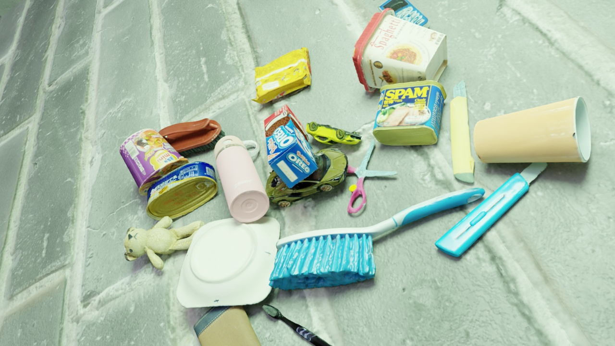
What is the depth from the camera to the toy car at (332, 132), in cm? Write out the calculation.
Edge pixels: (305, 128), (360, 141)
Physical size across the line of sight ≈ 9.5 cm
Apparent size = sqrt((360 - 305)^2 + (141 - 128)^2) = 57 px
Focal length ≈ 440 px
Distance = focal length * physical size / apparent size = 440 * 9.5 / 57 = 73.3 cm
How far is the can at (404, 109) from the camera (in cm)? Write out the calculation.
Edge pixels: (376, 113), (442, 113)
Physical size across the line of sight ≈ 10.2 cm
Apparent size = 442 - 376 = 66 px
Distance = focal length * physical size / apparent size = 440 * 10.2 / 66 = 68.0 cm
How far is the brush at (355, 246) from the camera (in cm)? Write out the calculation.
Edge pixels: (277, 250), (484, 194)
Physical size across the line of sight ≈ 29.9 cm
Apparent size = sqrt((484 - 277)^2 + (250 - 194)^2) = 214 px
Distance = focal length * physical size / apparent size = 440 * 29.9 / 214 = 61.5 cm
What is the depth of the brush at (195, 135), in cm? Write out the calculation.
Edge pixels: (166, 140), (220, 124)
Physical size across the line of sight ≈ 11.6 cm
Apparent size = sqrt((220 - 166)^2 + (140 - 124)^2) = 56 px
Distance = focal length * physical size / apparent size = 440 * 11.6 / 56 = 91.1 cm
